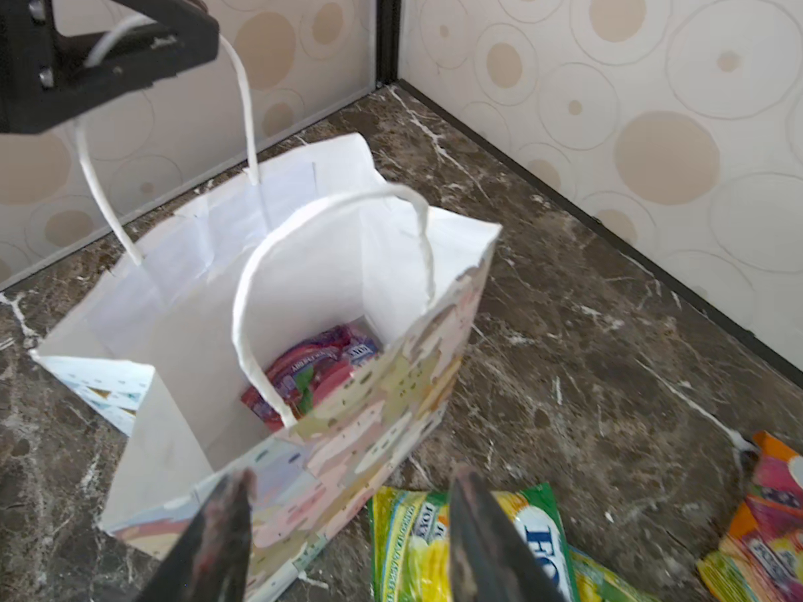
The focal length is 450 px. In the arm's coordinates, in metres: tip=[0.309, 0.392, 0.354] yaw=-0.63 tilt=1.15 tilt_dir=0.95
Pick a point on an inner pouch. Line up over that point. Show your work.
Inner pouch: at (311, 370)
Where the gripper would land: (359, 592)
Offset right in the picture ≈ -0.038 m
Offset up in the picture ≈ 0.143 m
Picture right, in the arm's axes = (cos(yaw), sin(yaw)) = (cos(-0.63), sin(-0.63)) = (0.808, -0.589)
Picture up, in the arm's axes = (-sin(yaw), cos(yaw)) = (0.589, 0.808)
Move = offset right * picture right + offset up * picture up = -0.038 * (0.808, -0.589) + 0.143 * (0.589, 0.808) = (0.054, 0.138) m
Goal = tip + move = (0.309, 0.392) + (0.054, 0.138) = (0.363, 0.530) m
Length of the move = sqrt(0.054^2 + 0.138^2) = 0.148 m
Already lined up (within 0.02 m)? 0.148 >= 0.02, so no
